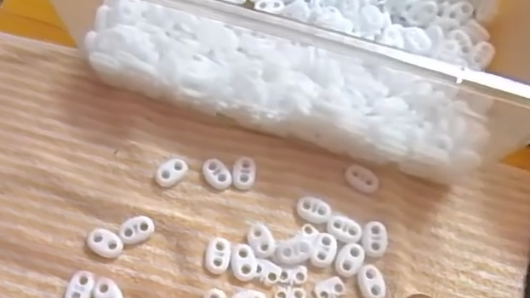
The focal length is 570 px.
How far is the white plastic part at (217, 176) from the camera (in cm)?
37.5
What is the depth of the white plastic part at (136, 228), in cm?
35.7
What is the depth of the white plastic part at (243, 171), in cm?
37.6
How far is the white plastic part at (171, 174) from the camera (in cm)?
37.3
